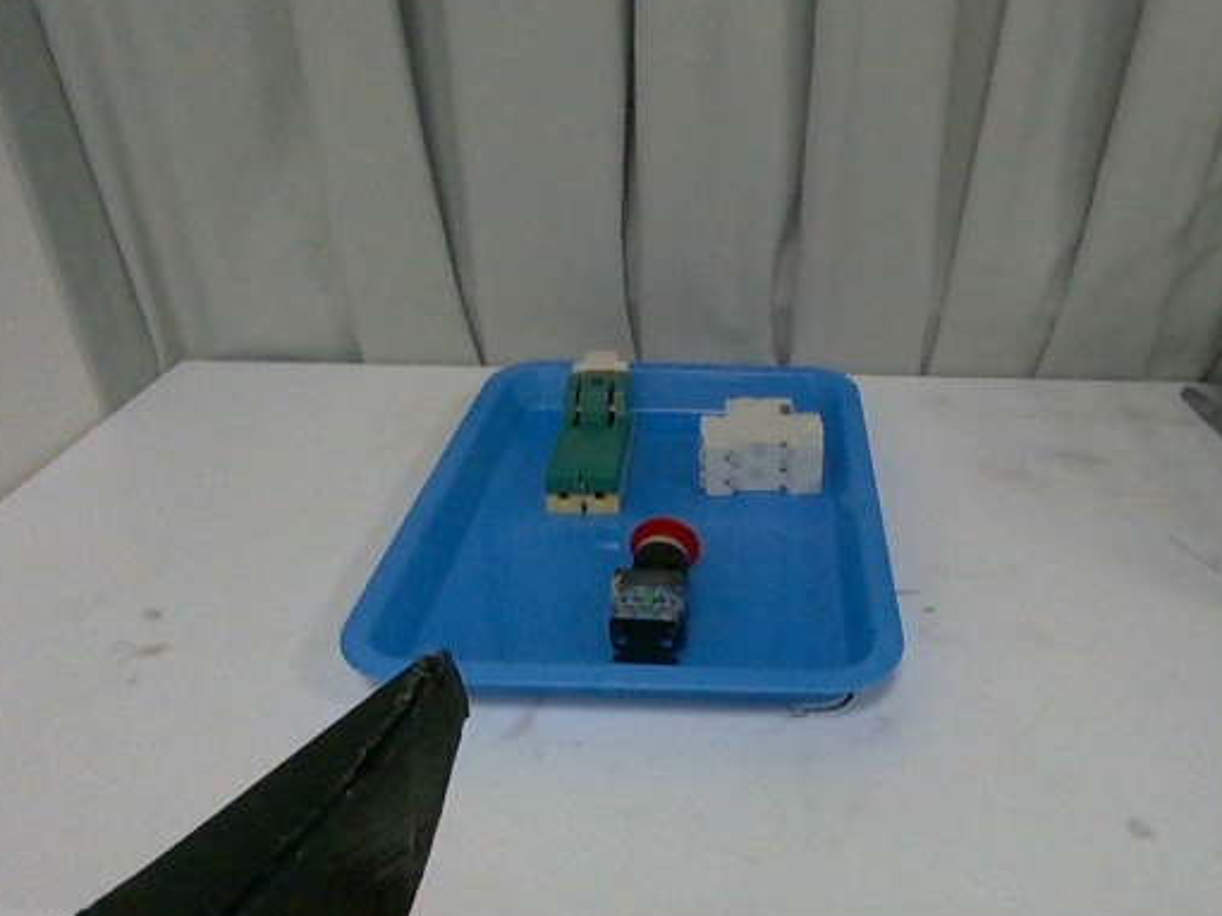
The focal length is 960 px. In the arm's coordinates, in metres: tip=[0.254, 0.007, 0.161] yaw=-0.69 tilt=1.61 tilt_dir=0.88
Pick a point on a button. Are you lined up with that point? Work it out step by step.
Button: pixel (656, 591)
Going straight down, the gripper lands: below the image
Gap right in the image ≈ -0.048 m
Gap up in the image ≈ 0.309 m
Image right, in the arm's axes = (cos(yaw), sin(yaw)) = (cos(-0.69), sin(-0.69)) = (0.771, -0.637)
Image up, in the arm's axes = (-sin(yaw), cos(yaw)) = (0.637, 0.771)
Move = gap right × image right + gap up × image up = -0.048 × (0.771, -0.637) + 0.309 × (0.637, 0.771) = (0.160, 0.269) m
Target = tip + move = (0.254, 0.007) + (0.160, 0.269) = (0.414, 0.276) m
Length of the move = √(0.160² + 0.269²) = 0.313 m
Lined up (within 0.02 m)? 0.313 ≥ 0.02, so no
